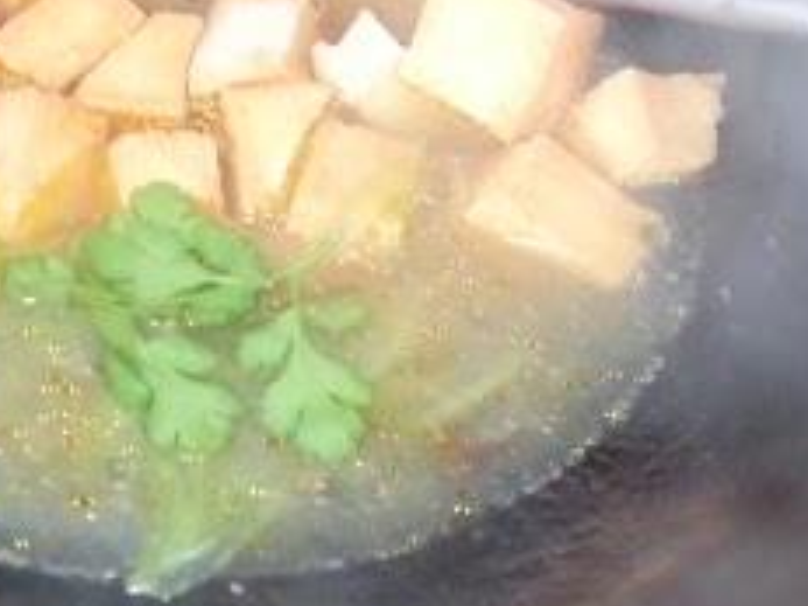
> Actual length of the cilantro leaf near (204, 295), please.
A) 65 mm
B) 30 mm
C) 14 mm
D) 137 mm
A) 65 mm
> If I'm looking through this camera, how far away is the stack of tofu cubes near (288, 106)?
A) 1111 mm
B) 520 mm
B) 520 mm
